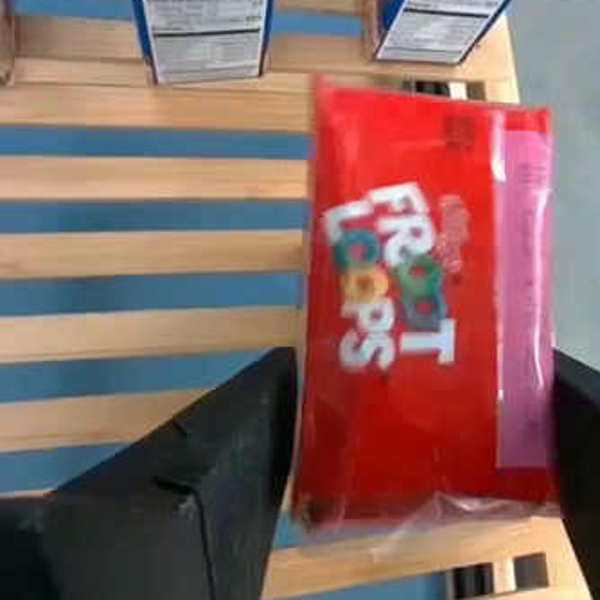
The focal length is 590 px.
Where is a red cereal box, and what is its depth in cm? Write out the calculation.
Position in the image: (399, 441)
Edge pixels: (423, 97), (423, 518)
Apparent span = 518 - 97 = 421 px
Actual span ≈ 6.6 cm
Depth = focal length · actual span / apparent span = 590 · 6.6 / 421 = 9.2 cm
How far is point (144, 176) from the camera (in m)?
0.205
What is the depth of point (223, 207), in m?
0.216
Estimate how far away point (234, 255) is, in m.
0.207
